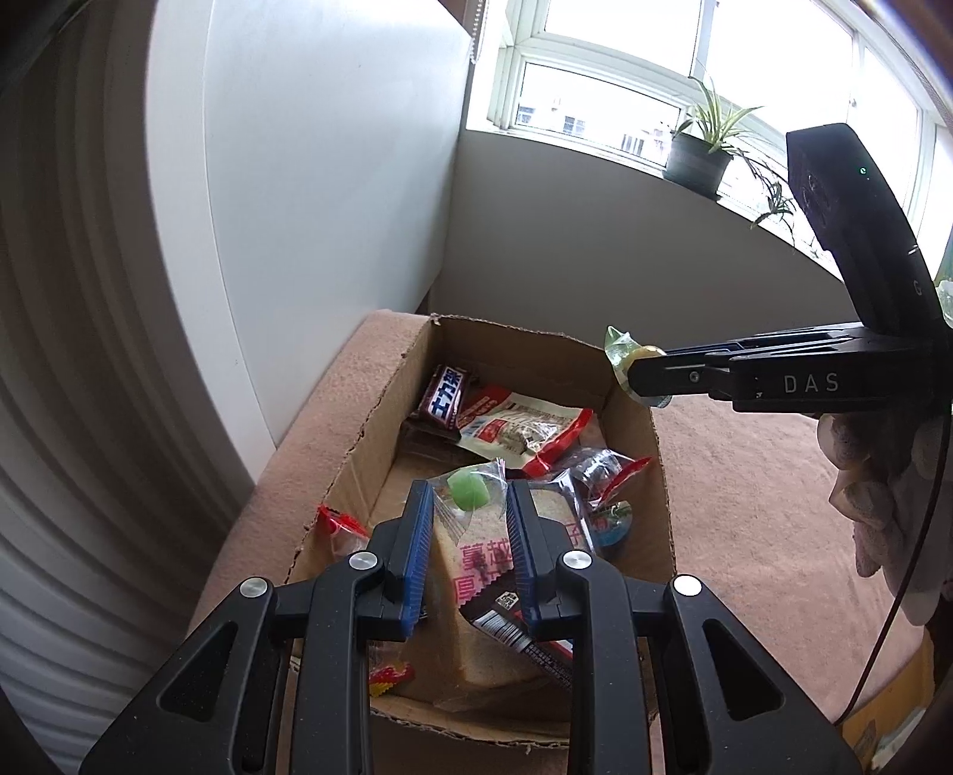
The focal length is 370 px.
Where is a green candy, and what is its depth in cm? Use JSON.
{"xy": [468, 488], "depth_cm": 15.5}
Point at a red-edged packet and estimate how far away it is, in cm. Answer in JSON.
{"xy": [349, 536], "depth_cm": 14.4}
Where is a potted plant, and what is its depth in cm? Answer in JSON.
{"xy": [696, 165], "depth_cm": 52.4}
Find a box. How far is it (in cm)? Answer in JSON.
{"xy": [507, 703], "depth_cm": 13.5}
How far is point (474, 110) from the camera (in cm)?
57.0
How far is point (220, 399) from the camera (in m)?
0.164
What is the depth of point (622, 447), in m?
0.248
